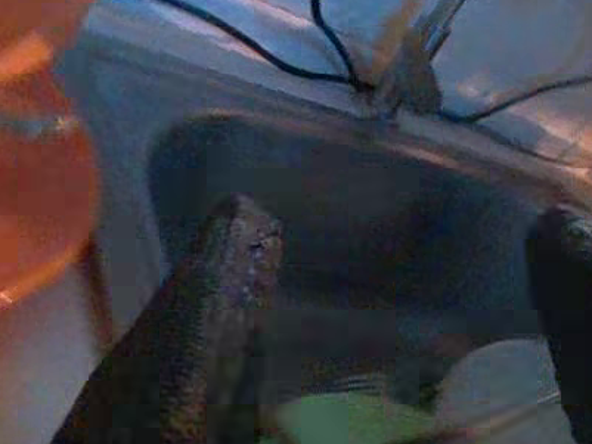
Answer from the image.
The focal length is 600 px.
What's the camera depth reading for the spot at pixel (411, 44)?
Answer:
roughly 412 mm
So how far away from us is the spot at pixel (390, 126) in this picture?
Answer:
roughly 460 mm
The spot at pixel (489, 133) further away than the spot at pixel (344, 59)? (Y/N)
Answer:
Y
Depth check: is the spot at pixel (555, 301) in front of the spot at pixel (220, 134) from the camera's point of view? (Y/N)
Answer:
Y
Report the depth value at the spot at pixel (92, 213).
Answer:
roughly 208 mm
